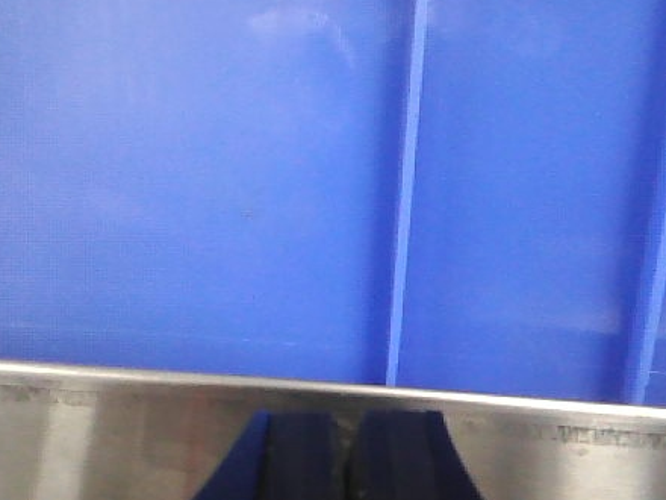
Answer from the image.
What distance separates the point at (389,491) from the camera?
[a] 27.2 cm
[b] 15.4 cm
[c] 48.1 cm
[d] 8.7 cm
[d] 8.7 cm
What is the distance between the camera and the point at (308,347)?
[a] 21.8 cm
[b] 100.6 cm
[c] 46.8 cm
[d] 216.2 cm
[a] 21.8 cm
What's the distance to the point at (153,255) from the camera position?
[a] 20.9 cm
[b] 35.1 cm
[a] 20.9 cm
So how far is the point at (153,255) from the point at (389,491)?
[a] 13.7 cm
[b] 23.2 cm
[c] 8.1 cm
[a] 13.7 cm
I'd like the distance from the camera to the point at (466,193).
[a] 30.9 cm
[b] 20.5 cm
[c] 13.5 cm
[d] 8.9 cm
[b] 20.5 cm
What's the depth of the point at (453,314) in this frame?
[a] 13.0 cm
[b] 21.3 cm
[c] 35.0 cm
[b] 21.3 cm
